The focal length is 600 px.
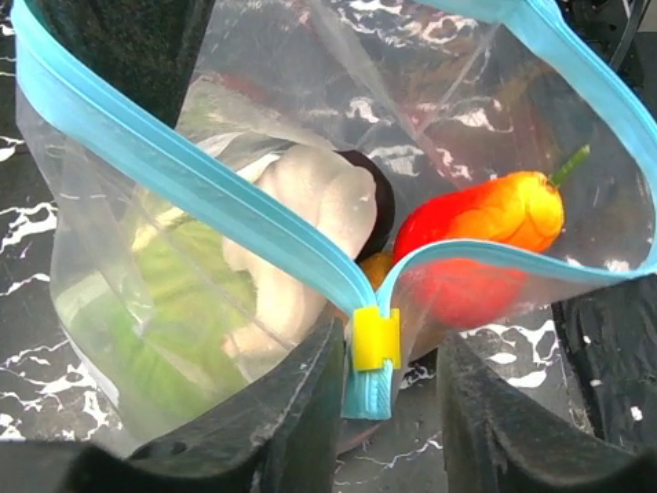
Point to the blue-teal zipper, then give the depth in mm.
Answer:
[182,170], 112 mm

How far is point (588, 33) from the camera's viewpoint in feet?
1.349

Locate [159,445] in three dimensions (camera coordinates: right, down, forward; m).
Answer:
(-0.023, 0.027, 0.083)

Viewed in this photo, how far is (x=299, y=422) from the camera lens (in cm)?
10.2

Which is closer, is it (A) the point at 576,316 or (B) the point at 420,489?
(B) the point at 420,489

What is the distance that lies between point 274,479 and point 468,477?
0.127ft

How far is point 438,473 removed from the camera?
319mm

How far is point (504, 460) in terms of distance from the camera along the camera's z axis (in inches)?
2.82

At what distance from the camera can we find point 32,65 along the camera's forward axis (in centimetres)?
9.9

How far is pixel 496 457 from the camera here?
0.077 meters

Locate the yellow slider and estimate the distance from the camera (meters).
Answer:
(375, 338), 0.132 meters

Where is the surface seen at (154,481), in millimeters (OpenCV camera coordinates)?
(-14, 19, 48)

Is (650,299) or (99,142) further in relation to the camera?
(650,299)

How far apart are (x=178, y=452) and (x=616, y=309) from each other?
0.334 metres

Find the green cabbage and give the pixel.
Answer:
(161, 307)

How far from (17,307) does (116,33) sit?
311mm

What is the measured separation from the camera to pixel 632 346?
339 mm

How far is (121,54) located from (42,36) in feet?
0.037

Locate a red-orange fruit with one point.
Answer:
(485, 218)

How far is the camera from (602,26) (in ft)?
1.358

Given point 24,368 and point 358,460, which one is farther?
point 24,368
